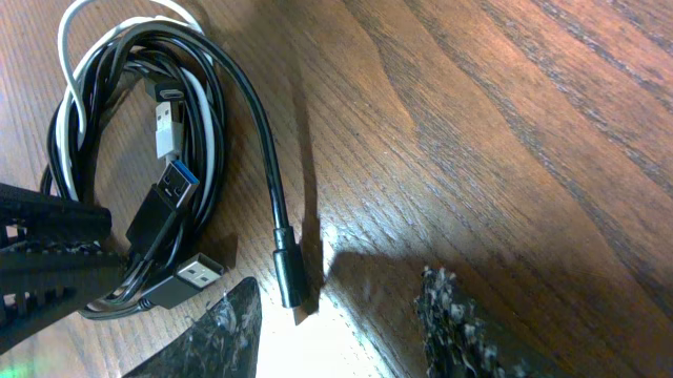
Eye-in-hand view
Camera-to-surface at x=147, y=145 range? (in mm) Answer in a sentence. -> From the lens, the surface at x=147, y=145 is about 161 mm away.
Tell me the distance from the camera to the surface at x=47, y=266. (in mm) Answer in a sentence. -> The surface at x=47, y=266 lies at roughly 108 mm from the camera.
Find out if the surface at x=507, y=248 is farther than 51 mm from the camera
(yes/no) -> yes
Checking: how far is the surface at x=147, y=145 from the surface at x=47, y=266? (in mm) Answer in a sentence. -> The surface at x=47, y=266 lies at a distance from the surface at x=147, y=145 of about 70 mm.
